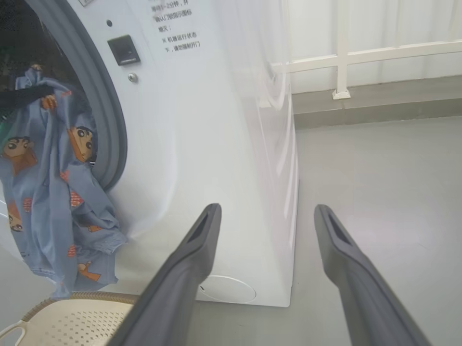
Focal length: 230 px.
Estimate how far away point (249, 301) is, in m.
0.442
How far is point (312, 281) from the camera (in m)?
0.501
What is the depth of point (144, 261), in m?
0.405
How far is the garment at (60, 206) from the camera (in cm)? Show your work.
True span ≈ 29.9 cm
Opposite edges: (25, 75), (83, 290)
Apparent span = √((83 - 25)² + (290 - 75)²) = 223 px
Distance from the camera = focal length · true span / apparent span = 230 · 29.9 / 223 = 30.8 cm
